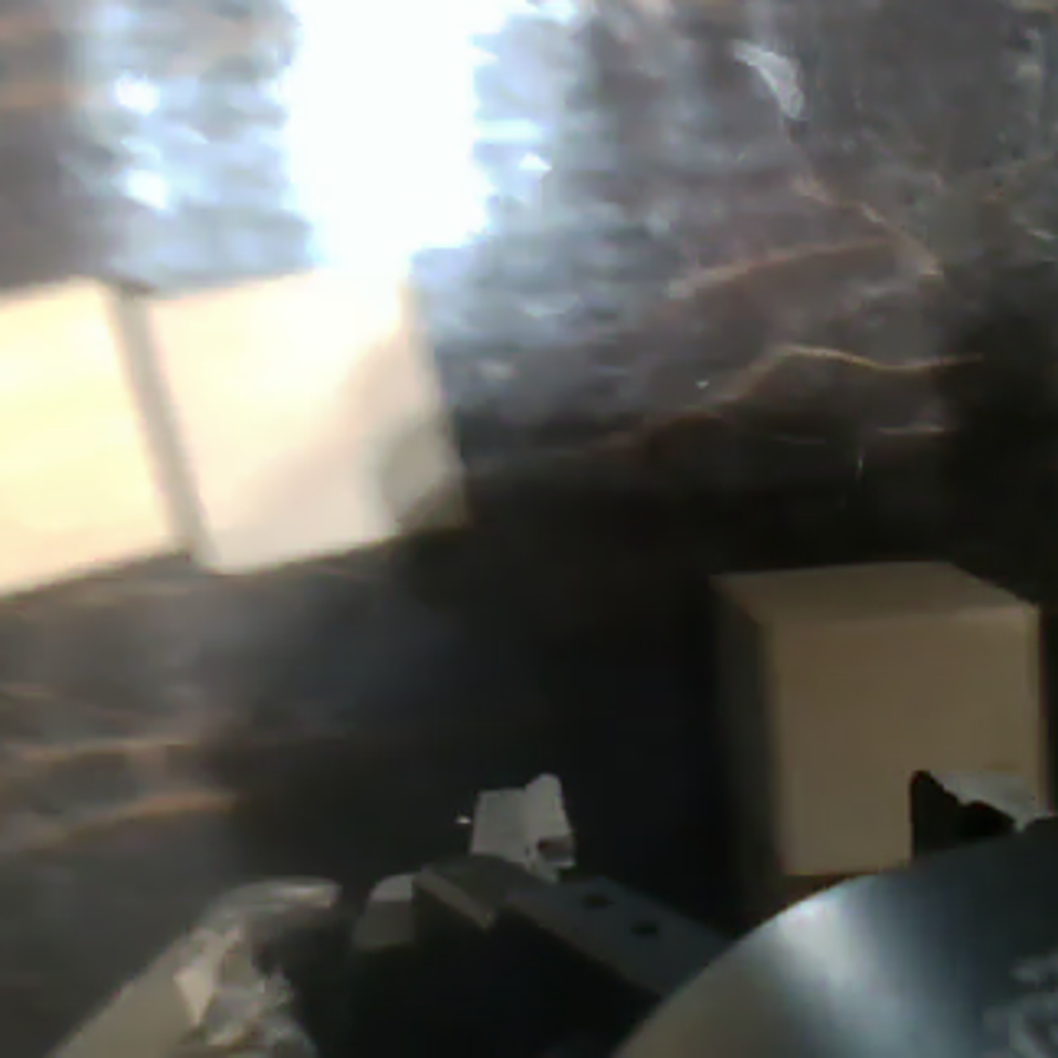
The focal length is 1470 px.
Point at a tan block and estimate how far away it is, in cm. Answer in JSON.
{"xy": [318, 465], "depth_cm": 25.9}
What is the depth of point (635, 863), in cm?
32.5
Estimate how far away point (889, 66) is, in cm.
30.2
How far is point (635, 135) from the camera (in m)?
0.301
